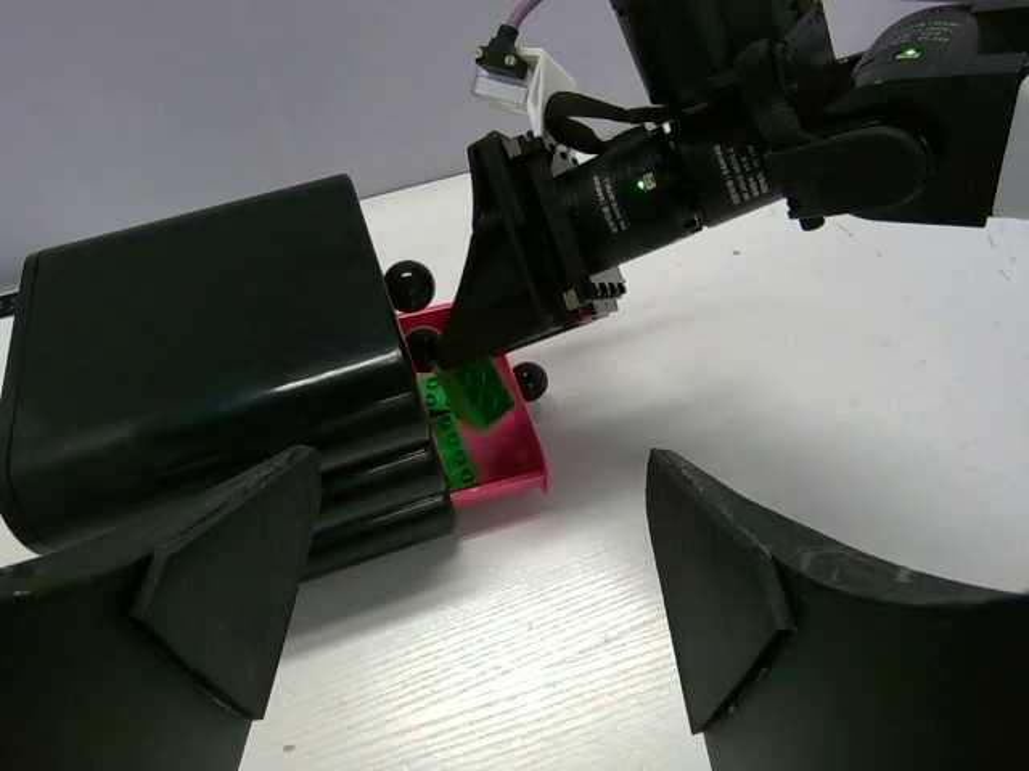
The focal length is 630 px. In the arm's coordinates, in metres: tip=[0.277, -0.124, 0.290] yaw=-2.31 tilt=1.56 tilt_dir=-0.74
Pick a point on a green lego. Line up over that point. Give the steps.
Green lego: at (476, 389)
Where the gripper would land: (510, 717)
Gap right in the image ≈ -0.018 m
Gap up in the image ≈ 0.157 m
Image right, in the arm's axes = (cos(yaw), sin(yaw)) = (cos(-2.31), sin(-2.31)) = (-0.674, -0.739)
Image up, in the arm's axes = (-sin(yaw), cos(yaw)) = (0.739, -0.674)
Move = gap right × image right + gap up × image up = -0.018 × (-0.674, -0.739) + 0.157 × (0.739, -0.674) = (0.128, -0.093) m
Target = tip + move = (0.277, -0.124) + (0.128, -0.093) = (0.405, -0.217) m
Distance to move = √(0.128² + (-0.093)²) = 0.158 m
Already lined up (within 0.02 m)? 0.158 ≥ 0.02, so no
